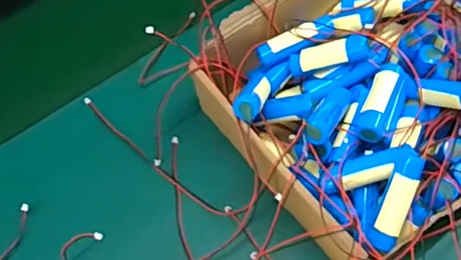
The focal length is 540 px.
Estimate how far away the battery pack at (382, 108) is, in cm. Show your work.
Opposite edges: (400, 66), (365, 141)
Real size ≈ 6.2 cm
Size in the image = √((400 - 365)² + (141 - 66)²) = 83 px
Depth = focal length × real size / size in the image = 540 × 6.2 / 83 = 40.3 cm
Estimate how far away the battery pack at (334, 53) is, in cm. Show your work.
Opposite edges: (289, 67), (369, 43)
Real size ≈ 6.7 cm
Size in the image = √((369 - 289)² + (67 - 43)²) = 84 px
Depth = focal length × real size / size in the image = 540 × 6.7 / 84 = 43.1 cm
